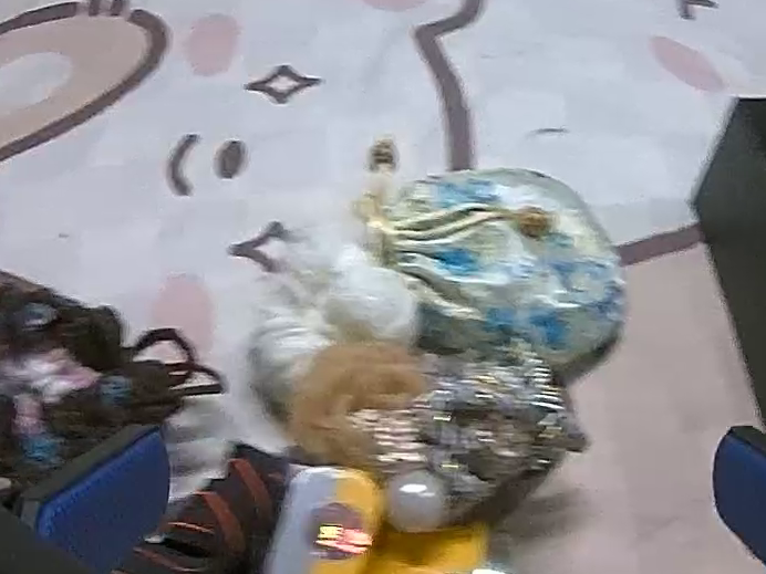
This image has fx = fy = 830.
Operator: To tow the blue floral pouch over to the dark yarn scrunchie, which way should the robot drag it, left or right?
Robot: Left
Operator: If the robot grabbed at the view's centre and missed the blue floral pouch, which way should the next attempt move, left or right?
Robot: Right
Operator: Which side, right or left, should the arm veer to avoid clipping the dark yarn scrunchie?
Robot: Right
